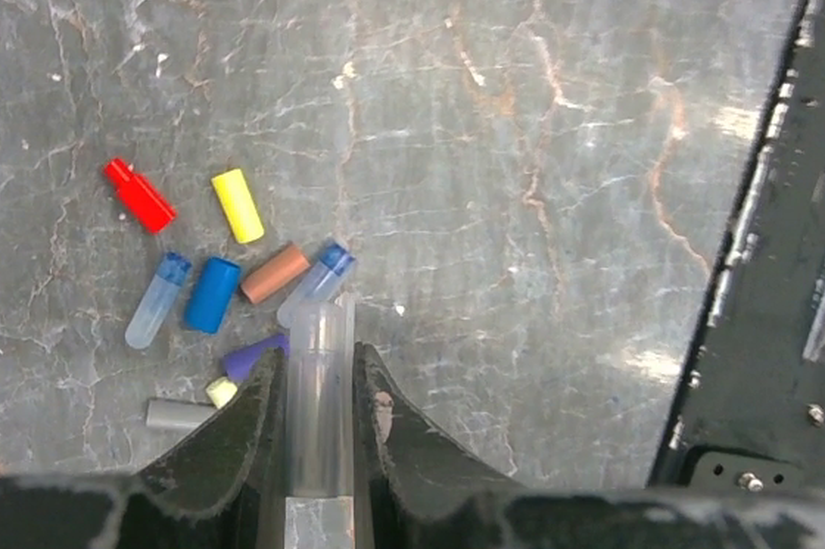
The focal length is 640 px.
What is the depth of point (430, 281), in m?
0.30
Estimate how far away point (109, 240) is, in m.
0.27
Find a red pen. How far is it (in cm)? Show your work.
Location: (139, 196)
Opposite edges: (109, 164), (165, 224)
Size in pixels = √((165 - 109)² + (224 - 164)²) = 82 px
True size ≈ 3.3 cm
Depth = focal length · true size / size in pixels = 640 · 3.3 / 82 = 25.8 cm
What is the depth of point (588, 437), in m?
0.33
